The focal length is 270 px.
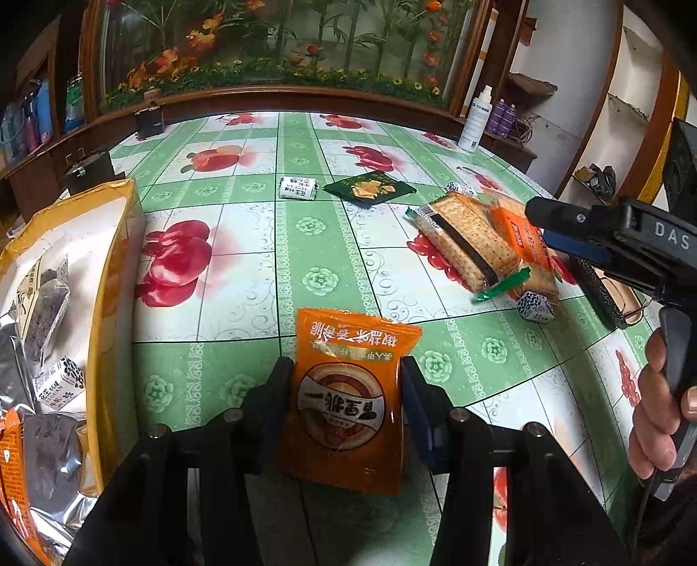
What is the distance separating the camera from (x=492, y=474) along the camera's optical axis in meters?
0.048

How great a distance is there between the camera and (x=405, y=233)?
22.2 cm

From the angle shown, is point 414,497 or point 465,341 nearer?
point 414,497

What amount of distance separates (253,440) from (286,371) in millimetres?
39

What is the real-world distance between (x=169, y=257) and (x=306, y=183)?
0.133 metres

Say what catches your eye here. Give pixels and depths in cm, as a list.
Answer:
- small patterned candy (535, 306): 17.5 cm
- yellow box (116, 269): 10.2 cm
- orange snack packet (349, 396): 10.6 cm

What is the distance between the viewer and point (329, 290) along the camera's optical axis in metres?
0.168

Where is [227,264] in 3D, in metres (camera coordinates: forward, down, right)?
(0.167, -0.019, -0.080)

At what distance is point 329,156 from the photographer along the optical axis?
0.315 m

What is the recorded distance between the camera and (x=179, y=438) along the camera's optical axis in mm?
66

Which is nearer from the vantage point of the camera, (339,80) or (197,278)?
(197,278)

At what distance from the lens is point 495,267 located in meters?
0.176

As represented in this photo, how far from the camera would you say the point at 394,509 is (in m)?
0.090

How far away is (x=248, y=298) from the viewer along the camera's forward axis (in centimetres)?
15.3

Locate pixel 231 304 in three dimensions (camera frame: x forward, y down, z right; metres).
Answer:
(0.148, 0.007, -0.068)

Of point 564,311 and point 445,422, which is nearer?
point 445,422

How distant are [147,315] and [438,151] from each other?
1.653ft

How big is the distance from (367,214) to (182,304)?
167 mm
